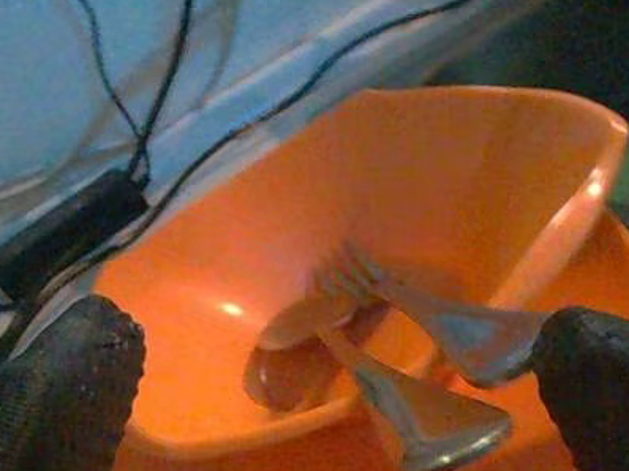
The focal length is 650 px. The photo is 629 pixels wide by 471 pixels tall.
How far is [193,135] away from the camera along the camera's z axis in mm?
542

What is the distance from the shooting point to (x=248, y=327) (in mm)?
278

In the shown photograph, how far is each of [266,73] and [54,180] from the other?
0.197m

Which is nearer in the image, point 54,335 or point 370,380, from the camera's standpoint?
point 54,335

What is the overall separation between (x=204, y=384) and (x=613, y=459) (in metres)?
0.178

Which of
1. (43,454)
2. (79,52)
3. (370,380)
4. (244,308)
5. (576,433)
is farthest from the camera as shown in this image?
(79,52)

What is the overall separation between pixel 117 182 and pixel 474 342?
426 mm

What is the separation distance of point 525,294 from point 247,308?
6.11 inches

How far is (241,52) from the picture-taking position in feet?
1.789

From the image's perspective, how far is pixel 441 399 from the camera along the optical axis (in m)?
0.113

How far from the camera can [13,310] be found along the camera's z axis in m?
0.472

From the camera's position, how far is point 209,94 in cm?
54.7

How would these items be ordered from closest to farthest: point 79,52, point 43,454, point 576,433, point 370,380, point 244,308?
1. point 43,454
2. point 576,433
3. point 370,380
4. point 244,308
5. point 79,52

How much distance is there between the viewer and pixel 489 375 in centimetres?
11.6

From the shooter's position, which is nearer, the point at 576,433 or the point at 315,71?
the point at 576,433

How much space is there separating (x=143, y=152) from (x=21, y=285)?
0.139 meters

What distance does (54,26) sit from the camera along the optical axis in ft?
1.561

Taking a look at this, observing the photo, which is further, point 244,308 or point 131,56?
point 131,56

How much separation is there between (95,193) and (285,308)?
27.6 centimetres

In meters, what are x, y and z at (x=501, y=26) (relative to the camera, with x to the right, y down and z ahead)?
(0.143, -0.161, 0.515)

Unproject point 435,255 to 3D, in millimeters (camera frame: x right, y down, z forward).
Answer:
(49, 8, 263)

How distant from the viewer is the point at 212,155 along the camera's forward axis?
1.720ft

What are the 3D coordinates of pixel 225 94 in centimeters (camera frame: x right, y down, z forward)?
(-7.6, -11.9, 54.9)
